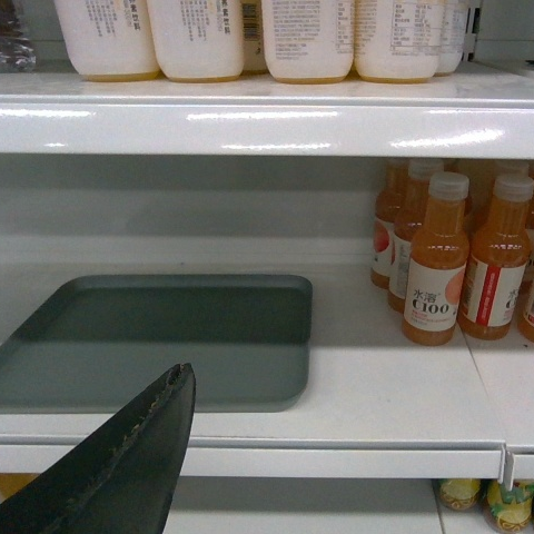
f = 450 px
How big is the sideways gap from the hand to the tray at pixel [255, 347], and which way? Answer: 10.1 cm to the left
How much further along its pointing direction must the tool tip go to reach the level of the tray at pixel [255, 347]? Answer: ~32.4 cm
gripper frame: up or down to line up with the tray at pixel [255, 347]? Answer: down
